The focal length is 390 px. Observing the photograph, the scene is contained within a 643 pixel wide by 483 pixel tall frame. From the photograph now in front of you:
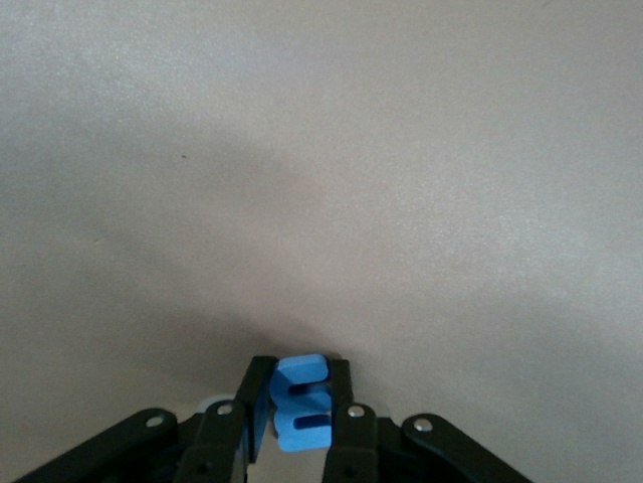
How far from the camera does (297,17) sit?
142 millimetres

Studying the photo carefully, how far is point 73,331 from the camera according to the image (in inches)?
5.95

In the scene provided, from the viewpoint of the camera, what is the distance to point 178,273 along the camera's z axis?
15.1 cm

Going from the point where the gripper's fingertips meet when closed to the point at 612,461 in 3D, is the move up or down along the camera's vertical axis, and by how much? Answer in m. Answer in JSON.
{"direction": "down", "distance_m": 0.034}

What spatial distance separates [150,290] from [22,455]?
8.5 centimetres

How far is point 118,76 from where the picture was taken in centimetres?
14.1

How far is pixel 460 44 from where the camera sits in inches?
5.77

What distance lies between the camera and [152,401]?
15.6 centimetres

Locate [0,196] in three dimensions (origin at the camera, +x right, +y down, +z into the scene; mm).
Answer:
(-120, -18, 143)

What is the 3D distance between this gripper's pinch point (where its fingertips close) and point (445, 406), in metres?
0.062

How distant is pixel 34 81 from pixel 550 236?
205mm

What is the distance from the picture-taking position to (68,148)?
14.3 centimetres

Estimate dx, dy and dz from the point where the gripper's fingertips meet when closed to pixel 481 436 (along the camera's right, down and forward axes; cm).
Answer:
(7.8, 2.0, 0.3)

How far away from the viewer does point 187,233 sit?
14.9cm

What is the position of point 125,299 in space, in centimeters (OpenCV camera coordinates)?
(-7.8, 2.1, 15.1)

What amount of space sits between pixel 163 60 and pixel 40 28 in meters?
0.043

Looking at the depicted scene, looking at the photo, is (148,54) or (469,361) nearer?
(148,54)

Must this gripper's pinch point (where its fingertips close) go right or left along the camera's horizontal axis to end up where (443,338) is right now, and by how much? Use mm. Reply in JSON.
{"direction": "right", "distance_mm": 60}

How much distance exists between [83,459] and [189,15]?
14.3 centimetres

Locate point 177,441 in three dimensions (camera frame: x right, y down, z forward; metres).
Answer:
(-0.041, 0.055, 0.109)

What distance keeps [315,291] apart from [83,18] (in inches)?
5.11

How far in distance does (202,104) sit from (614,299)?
0.607 ft

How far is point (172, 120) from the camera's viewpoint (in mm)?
144
